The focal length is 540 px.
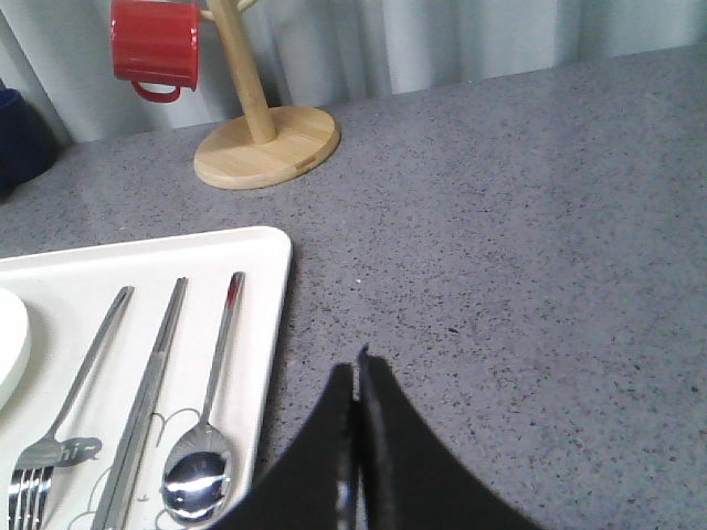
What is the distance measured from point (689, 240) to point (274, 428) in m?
0.288

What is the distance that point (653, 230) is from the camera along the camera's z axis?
1.210 ft

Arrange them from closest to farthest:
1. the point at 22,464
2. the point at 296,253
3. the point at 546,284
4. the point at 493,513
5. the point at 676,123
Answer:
the point at 493,513
the point at 22,464
the point at 546,284
the point at 296,253
the point at 676,123

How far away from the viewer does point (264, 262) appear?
0.412 meters

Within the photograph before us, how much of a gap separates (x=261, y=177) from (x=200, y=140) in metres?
0.142

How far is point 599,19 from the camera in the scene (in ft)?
1.849

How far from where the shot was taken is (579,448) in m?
0.263

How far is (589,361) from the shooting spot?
0.299 m

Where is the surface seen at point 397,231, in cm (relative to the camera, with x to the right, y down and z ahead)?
(3.6, -1.6, 41.6)

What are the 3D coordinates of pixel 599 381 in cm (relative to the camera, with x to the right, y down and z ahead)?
(13.1, 6.8, 28.9)

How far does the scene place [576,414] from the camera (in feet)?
0.909

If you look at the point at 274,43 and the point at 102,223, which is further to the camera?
the point at 274,43

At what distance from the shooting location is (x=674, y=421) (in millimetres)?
266

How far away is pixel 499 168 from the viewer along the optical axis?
0.457 m

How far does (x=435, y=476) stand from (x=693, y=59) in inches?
24.28

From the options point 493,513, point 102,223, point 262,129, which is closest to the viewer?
point 493,513

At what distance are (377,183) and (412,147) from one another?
64 millimetres

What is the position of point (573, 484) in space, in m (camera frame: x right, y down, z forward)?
(0.102, 0.106, 0.251)

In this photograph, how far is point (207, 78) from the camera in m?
0.606

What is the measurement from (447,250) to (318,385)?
13.8cm

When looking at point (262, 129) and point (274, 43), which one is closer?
point (262, 129)

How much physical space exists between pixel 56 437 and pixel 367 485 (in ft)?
0.982

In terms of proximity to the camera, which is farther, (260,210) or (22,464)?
(260,210)
